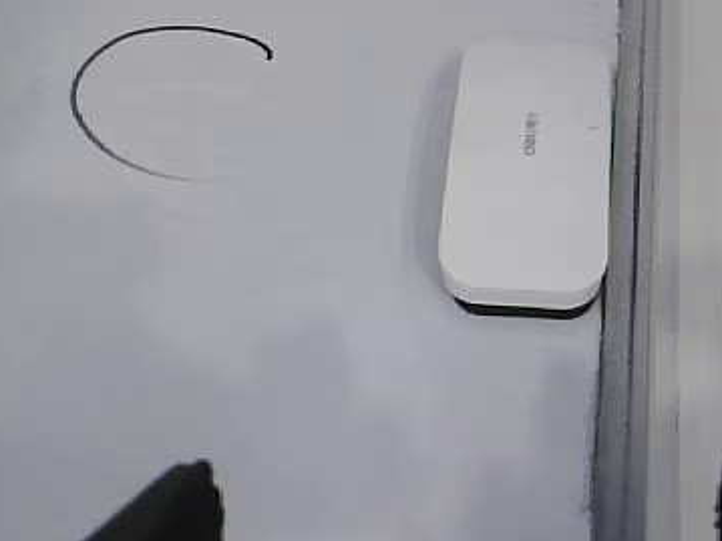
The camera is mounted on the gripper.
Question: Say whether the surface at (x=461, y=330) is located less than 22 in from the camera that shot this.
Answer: Yep

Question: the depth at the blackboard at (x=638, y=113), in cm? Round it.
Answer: 42

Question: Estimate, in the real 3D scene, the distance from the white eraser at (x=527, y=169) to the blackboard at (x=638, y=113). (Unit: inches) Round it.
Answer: 3

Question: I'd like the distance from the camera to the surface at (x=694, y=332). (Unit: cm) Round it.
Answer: 36

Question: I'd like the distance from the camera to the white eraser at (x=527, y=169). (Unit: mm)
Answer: 381

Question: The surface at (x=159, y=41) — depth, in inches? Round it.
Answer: 19

